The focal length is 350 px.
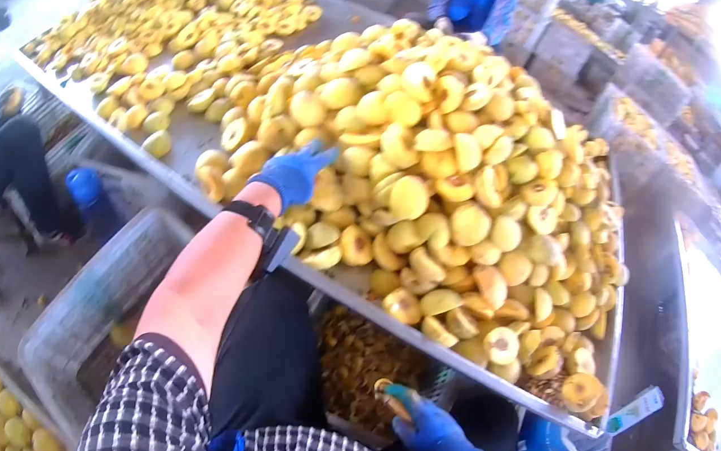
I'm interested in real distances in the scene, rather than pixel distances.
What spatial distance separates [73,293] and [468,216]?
866mm

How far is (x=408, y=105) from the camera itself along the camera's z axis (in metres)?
0.571

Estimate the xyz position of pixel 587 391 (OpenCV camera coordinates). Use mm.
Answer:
(397, 286, 459)

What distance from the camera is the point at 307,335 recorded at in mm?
529

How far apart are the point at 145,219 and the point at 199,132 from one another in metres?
0.246

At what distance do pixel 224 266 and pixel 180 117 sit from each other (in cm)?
57.4

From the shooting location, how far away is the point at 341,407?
708 mm

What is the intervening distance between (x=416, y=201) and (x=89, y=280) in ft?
2.461

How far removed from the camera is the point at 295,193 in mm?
491

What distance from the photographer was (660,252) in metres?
1.146

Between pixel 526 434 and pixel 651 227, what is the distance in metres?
1.216

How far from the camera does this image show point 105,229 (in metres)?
0.895

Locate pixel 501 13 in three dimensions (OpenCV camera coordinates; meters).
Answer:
(0.598, -0.937, 1.216)

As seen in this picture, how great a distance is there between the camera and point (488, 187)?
1.781ft

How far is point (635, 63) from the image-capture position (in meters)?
1.796

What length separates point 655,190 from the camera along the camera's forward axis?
1133mm

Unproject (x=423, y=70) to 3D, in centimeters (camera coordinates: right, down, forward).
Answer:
(10.9, -28.0, 57.3)
